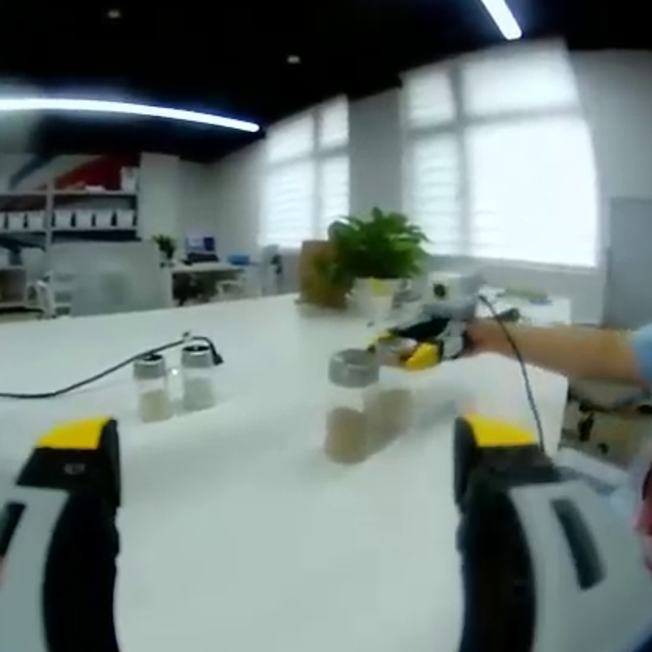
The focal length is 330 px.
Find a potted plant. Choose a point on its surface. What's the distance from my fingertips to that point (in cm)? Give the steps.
Where the fingertips would meet: pixel (281, 404), depth: about 12.4 cm
Potted plant: pixel (378, 251), depth: about 104.4 cm
Ahead = object depth - fingertip depth = 104.4 - 12.4 = 92.0 cm
Right of the fingertips: about 30.0 cm
Down from the fingertips: about -13.8 cm
Distance = sqrt(ahead^2 + right^2 + down^2) = sqrt(92.0^2 + 30.0^2 + (-13.8)^2) = 97.7 cm
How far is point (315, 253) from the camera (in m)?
1.257
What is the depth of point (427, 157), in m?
2.530
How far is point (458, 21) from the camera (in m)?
1.788
